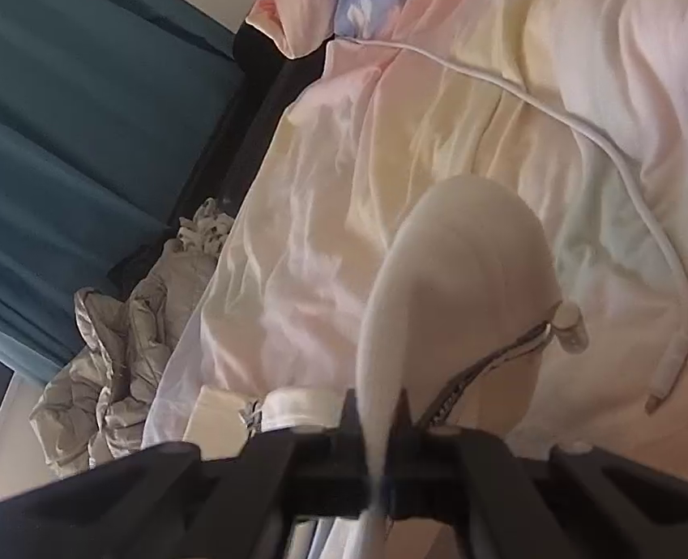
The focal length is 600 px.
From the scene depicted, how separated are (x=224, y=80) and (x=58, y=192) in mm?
650

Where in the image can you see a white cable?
(638,198)

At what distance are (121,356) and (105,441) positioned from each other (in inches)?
7.65

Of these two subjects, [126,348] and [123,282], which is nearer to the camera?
[126,348]

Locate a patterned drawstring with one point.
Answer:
(493, 361)

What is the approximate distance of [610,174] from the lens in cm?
31.0

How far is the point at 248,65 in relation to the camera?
182.6 cm

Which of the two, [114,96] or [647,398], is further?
[114,96]

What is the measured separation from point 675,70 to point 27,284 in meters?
1.66

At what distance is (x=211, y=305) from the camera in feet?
2.35

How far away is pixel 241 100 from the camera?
186.7 centimetres

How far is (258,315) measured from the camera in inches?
25.23

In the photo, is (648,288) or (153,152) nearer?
(648,288)

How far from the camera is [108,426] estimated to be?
1.22 metres

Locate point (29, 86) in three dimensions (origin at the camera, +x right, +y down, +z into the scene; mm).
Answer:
(-945, -565, 1571)

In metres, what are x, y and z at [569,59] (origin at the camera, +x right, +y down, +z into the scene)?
(0.143, -0.140, 0.351)

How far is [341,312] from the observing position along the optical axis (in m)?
0.50

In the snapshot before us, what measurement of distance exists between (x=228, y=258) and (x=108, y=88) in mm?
1209

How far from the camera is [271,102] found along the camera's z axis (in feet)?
3.92
